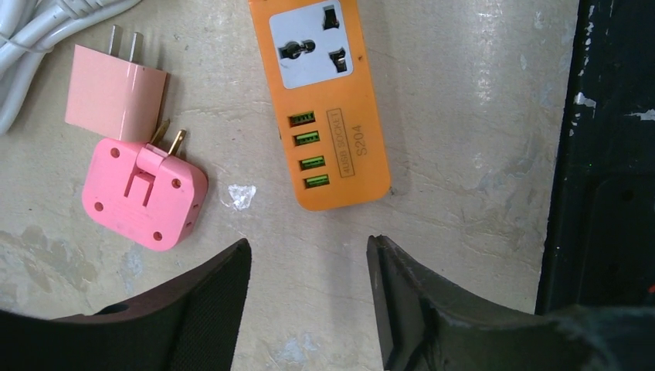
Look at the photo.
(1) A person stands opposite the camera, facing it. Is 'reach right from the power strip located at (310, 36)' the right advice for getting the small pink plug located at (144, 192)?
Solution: yes
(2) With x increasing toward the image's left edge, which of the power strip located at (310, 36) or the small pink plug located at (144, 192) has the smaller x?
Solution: the power strip
